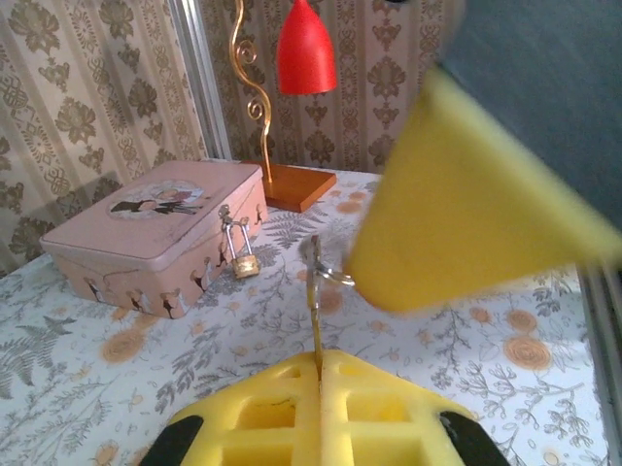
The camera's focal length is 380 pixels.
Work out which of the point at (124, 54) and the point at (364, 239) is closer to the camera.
the point at (364, 239)

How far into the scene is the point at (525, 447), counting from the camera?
28 cm

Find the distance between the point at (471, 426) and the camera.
6 cm

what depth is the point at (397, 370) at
34 cm

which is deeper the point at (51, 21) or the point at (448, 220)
the point at (51, 21)

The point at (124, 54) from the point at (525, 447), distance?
78 cm

